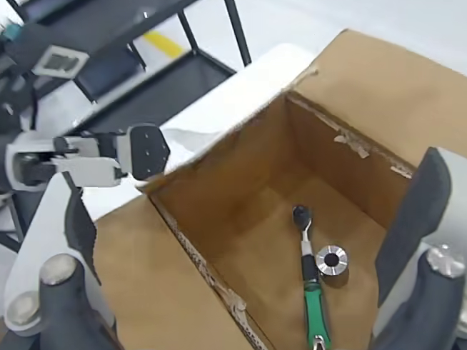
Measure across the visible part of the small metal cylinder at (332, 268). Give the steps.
True span ≈ 5.1 cm
Edge pixels: (331, 245), (334, 287)
Span in the image = √((334 - 331)² + (287 - 245)²) = 42 px
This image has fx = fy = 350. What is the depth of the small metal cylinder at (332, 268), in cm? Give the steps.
Depth = focal length × true span / span in the image = 350 × 5.1 / 42 = 42.5 cm
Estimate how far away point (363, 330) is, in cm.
39.7
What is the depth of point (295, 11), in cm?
199.1
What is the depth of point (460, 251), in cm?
7.4
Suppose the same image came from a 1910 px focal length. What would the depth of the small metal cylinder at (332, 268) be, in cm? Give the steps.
Depth = focal length × true span / span in the image = 1910 × 5.1 / 42 = 231.9 cm
